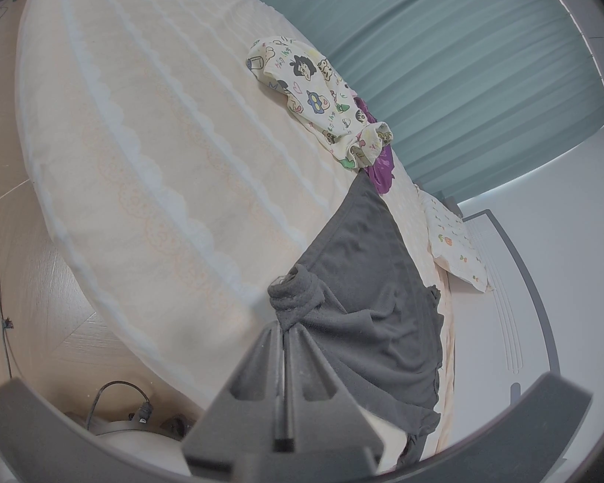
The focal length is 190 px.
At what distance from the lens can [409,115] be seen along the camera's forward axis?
1215 millimetres

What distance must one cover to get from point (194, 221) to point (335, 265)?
0.157 metres

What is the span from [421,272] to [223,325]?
59.6 cm

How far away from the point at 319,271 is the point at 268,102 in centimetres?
24.3

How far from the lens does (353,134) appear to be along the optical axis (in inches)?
13.69

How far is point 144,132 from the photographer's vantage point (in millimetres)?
100

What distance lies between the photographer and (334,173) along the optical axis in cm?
30.3

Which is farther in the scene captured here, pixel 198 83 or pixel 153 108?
pixel 198 83

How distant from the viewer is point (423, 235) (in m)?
0.773

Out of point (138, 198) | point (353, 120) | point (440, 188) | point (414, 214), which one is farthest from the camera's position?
point (440, 188)

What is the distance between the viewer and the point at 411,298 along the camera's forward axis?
0.380 m

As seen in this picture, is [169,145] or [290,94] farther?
[290,94]

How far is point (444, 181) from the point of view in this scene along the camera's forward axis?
142.4 centimetres

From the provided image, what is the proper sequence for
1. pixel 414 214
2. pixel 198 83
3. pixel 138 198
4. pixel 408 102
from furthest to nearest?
pixel 408 102 > pixel 414 214 > pixel 198 83 > pixel 138 198

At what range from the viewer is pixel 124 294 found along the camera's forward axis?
82 millimetres

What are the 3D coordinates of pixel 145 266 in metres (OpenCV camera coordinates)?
(-0.090, 0.016, 0.090)

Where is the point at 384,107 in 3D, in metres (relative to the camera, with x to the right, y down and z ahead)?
(0.673, -1.031, 1.253)

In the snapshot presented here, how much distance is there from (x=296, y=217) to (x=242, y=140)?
9.9 centimetres

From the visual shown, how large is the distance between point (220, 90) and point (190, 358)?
26.2 centimetres

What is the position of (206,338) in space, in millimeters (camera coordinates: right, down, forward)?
(-59, 63, 106)

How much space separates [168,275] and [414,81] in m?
1.778

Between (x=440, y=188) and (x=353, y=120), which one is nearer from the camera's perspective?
(x=353, y=120)

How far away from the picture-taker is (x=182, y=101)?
13.1 centimetres
